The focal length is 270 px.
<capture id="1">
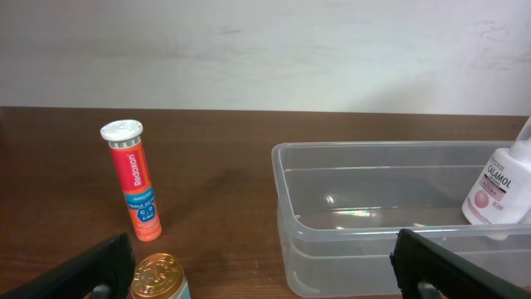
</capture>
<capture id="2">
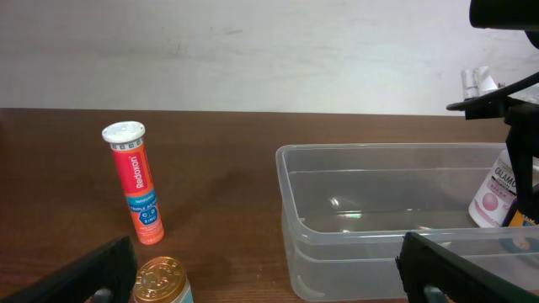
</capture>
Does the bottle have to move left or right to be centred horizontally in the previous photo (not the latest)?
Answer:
right
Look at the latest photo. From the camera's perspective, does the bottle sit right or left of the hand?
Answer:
right
